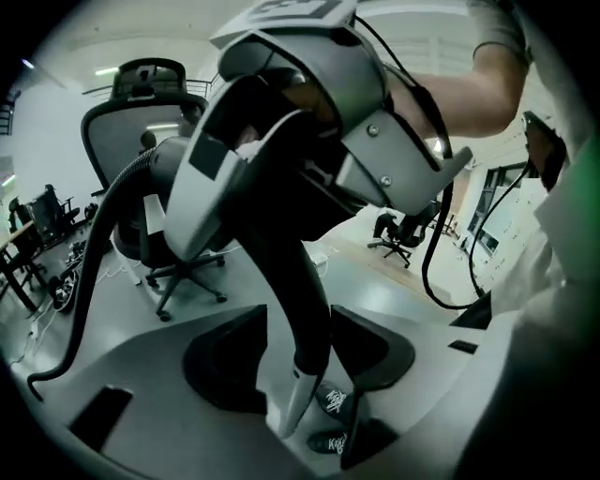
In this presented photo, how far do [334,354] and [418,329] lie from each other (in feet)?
2.191

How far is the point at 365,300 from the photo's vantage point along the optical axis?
963 millimetres

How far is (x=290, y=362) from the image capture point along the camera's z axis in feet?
1.894

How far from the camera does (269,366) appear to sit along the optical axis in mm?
548

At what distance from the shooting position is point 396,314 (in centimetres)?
85.3

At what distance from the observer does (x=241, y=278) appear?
103.1cm

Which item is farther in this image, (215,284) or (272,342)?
(215,284)

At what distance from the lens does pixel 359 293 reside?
1017mm

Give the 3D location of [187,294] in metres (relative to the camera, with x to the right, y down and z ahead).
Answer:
(-0.788, 0.405, 0.805)

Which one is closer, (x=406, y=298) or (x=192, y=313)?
(x=192, y=313)

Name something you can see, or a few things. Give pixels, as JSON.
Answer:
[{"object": "dark bent tube", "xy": [305, 308]}, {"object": "hose", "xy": [100, 243]}]

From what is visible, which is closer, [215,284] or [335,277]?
[215,284]

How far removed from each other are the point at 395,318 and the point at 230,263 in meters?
1.383

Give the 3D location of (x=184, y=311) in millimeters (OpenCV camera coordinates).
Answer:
(-741, 477, 696)

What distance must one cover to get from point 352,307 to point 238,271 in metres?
0.927

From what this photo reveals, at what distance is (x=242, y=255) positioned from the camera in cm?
127.8

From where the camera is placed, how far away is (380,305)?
0.929 metres

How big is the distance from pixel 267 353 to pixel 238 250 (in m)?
0.974
